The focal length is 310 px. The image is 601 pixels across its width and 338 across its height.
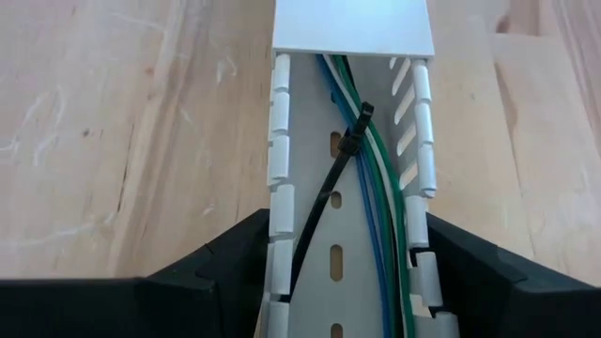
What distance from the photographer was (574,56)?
16.9 cm

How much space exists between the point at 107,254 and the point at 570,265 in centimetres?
19.0

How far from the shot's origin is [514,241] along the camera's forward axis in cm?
13.0

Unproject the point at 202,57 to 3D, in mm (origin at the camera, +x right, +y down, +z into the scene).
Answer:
(-51, -57, 152)

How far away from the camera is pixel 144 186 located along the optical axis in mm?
128

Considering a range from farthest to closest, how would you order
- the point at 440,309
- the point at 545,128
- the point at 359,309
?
1. the point at 545,128
2. the point at 359,309
3. the point at 440,309

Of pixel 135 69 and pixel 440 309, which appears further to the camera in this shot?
pixel 135 69

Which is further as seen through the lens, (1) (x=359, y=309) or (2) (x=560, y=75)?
(2) (x=560, y=75)

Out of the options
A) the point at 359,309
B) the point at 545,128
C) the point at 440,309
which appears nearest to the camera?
the point at 440,309

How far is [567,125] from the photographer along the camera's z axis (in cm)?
15.3

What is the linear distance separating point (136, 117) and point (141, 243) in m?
0.058

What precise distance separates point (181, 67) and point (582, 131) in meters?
0.204

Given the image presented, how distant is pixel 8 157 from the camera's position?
0.128 metres

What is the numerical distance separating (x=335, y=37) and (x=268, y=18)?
8.9cm

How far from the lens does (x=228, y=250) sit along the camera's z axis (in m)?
0.072

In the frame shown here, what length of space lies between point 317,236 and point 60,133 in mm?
121

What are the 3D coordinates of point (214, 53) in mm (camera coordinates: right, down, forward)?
(-45, -59, 153)

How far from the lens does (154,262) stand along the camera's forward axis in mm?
118

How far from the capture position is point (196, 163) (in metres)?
0.133

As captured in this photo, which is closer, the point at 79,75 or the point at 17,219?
the point at 17,219

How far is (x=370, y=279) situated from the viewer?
11.1 cm

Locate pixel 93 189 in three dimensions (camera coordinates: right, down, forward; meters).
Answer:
(-0.087, 0.007, 0.126)
